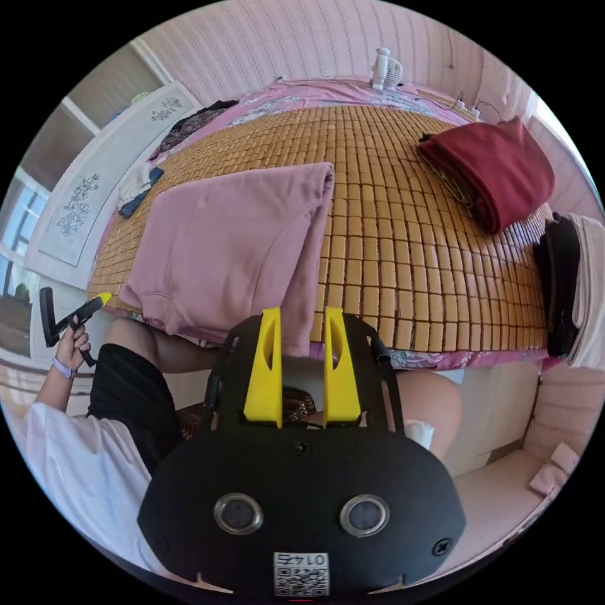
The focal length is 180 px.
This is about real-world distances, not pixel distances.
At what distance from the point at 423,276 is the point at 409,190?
17.6cm

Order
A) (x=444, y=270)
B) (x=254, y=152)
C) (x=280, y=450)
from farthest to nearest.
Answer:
(x=254, y=152), (x=444, y=270), (x=280, y=450)

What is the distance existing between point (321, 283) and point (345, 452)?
21.8 centimetres

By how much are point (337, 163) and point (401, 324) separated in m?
0.335

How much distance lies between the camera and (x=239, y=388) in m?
0.066

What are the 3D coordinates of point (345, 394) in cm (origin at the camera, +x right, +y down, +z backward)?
(1.7, 3.5, -6.5)

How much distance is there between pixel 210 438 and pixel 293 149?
518mm

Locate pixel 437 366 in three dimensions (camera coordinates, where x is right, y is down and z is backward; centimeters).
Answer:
(21.0, 9.2, -22.1)

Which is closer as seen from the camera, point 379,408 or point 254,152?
point 379,408

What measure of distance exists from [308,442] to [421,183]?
0.412m

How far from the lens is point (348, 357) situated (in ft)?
0.262

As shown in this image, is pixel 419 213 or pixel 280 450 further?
pixel 419 213

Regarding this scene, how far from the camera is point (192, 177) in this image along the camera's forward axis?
1.308 ft

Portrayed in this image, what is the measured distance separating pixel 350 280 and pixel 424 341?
132 mm

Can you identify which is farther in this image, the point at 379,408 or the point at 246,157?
the point at 246,157

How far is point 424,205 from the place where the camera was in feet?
0.771

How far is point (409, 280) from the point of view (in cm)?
21.9

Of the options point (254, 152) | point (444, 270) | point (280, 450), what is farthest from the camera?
point (254, 152)

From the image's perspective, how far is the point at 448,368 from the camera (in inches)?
8.38

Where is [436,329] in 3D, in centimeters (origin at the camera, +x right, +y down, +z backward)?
(18.0, 2.9, -19.9)

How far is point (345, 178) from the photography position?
0.275 meters

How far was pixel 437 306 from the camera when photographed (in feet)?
0.671

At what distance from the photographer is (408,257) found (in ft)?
0.740
